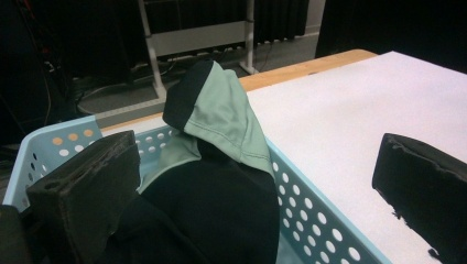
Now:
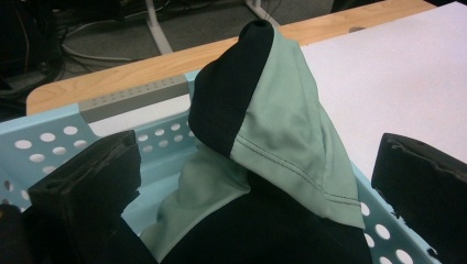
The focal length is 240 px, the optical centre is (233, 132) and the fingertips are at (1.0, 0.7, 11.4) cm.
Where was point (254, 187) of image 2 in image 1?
[202, 154]
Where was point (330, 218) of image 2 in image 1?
[244, 162]
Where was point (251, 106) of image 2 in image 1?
[197, 102]
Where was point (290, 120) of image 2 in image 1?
[218, 107]
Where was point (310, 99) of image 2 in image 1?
[237, 100]
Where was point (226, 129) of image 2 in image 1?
[182, 116]
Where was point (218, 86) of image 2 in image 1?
[178, 93]
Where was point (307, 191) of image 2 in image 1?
[227, 145]
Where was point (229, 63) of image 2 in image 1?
[185, 80]
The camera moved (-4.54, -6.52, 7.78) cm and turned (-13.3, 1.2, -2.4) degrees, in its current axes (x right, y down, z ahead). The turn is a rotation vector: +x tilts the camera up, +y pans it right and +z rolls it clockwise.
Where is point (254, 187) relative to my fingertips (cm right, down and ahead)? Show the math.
Same point in image 1: (202, 154)
Lens distortion: small
Corrected for the turn = (202, 154) rotated by (13.3, -1.2, 2.4) degrees = (197, 97)
Parallax in y = 97 - 187 = -90 px
Pixels from centre = 97 - 132 = -35 px
Depth = (focal length · move down - pixels from centre · move ahead) / parallax = (240 · (-6.52) - (-35) · 7.78) / (-90) = (-1564.8 - (-272.3)) / (-90) = -1292.5 / (-90) = 14.4 cm
Right of the camera = (x - centre x) · depth / focal length = (254 - 233) · 14.4 / 240 = 1.3 cm
Down from the camera = (y - centre y) · depth / focal length = (187 - 132) · 14.4 / 240 = 3.3 cm
From the fingertips = (right, down, depth) - fingertips = (1.3, 3.3, 14.4) - (1.0, 0.7, 11.4) = (0.3, 2.6, 3.0) cm
Is that point where the fingertips would close? no
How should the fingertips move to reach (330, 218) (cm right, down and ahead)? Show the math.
Same point in image 1: (244, 162)
Lens distortion: small
Corrected for the turn = (244, 162) rotated by (13.3, -1.2, 2.4) degrees = (239, 106)
Parallax in y = 106 - 218 = -112 px
Pixels from centre = 106 - 132 = -26 px
Depth = (focal length · move down - pixels from centre · move ahead) / parallax = (240 · (-6.52) - (-26) · 7.78) / (-112) = (-1564.8 - (-202.28)) / (-112) = -1362.52 / (-112) = 12.2 cm
Right of the camera = (x - centre x) · depth / focal length = (330 - 233) · 12.2 / 240 = 4.9 cm
Down from the camera = (y - centre y) · depth / focal length = (218 - 132) · 12.2 / 240 = 4.4 cm
From the fingertips = (right, down, depth) - fingertips = (4.9, 4.4, 12.2) - (1.0, 0.7, 11.4) = (3.9, 3.7, 0.8) cm
Is that point where the fingertips would close? no
